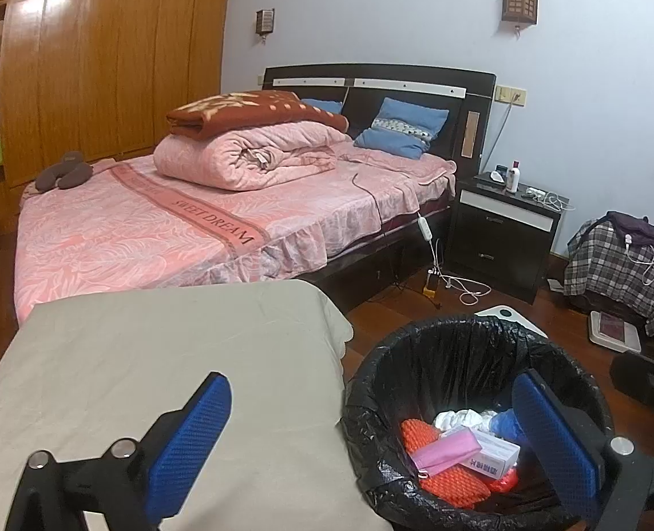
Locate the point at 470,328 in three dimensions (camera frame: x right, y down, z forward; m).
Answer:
(0.208, 0.092, 0.477)

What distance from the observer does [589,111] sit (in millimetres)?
1230

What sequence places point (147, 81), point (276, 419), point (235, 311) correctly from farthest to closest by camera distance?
point (147, 81)
point (235, 311)
point (276, 419)

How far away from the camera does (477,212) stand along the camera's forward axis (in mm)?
1475

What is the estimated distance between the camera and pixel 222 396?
0.110 metres

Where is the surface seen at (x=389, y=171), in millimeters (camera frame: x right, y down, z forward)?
(283, -438, 1575)

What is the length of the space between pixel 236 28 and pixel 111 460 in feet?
12.147

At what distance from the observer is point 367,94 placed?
6.648ft

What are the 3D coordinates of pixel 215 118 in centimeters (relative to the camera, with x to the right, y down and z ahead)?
(-39.1, -49.6, 108.1)

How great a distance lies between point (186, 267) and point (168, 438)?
0.797m

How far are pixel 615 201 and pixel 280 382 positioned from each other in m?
1.759

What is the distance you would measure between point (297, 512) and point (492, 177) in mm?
1667

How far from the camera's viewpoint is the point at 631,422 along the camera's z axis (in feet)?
2.456

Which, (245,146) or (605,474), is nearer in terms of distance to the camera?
(605,474)

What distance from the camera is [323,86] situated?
7.385ft

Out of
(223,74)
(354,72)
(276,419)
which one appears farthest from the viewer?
(223,74)

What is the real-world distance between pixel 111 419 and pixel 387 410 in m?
0.342

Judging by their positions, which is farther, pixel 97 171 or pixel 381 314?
pixel 97 171

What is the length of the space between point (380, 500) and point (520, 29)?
6.595 feet

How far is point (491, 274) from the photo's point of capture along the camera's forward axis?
152.9 centimetres

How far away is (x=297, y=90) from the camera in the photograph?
7.935 feet

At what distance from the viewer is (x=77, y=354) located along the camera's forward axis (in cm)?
41.6

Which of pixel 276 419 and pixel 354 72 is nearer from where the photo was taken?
pixel 276 419
